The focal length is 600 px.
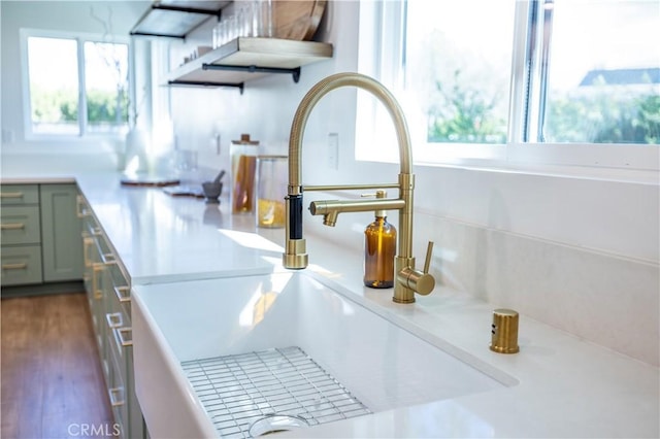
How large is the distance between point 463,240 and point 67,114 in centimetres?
470

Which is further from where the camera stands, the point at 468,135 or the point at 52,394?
the point at 52,394

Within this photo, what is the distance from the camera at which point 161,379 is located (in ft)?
3.28

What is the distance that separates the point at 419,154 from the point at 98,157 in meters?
4.17

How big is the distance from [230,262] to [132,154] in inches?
125

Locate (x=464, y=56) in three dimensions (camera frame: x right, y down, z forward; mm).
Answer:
(347, -422, 1558)

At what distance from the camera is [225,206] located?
9.12 feet

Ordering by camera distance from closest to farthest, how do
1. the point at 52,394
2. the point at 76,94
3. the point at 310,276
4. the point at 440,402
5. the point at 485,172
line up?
the point at 440,402 < the point at 485,172 < the point at 310,276 < the point at 52,394 < the point at 76,94

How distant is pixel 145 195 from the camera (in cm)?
328

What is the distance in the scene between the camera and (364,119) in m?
1.82

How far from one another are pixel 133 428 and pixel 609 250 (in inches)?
48.9

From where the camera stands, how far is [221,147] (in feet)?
10.9

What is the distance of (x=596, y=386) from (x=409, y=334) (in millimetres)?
349

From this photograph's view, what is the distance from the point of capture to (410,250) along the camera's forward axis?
48.6 inches

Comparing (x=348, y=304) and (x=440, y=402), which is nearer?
(x=440, y=402)

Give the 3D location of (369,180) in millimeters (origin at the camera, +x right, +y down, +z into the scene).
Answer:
(114, -111, 1736)

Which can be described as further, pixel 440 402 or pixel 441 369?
pixel 441 369

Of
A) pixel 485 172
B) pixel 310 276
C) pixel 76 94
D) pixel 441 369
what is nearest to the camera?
pixel 441 369

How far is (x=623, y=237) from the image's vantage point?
949mm

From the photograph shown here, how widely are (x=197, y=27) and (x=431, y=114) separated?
2.33 meters

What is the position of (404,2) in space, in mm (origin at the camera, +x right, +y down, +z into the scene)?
(216, -627, 1744)

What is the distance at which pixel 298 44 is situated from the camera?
1.89m

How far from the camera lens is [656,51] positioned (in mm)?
1025
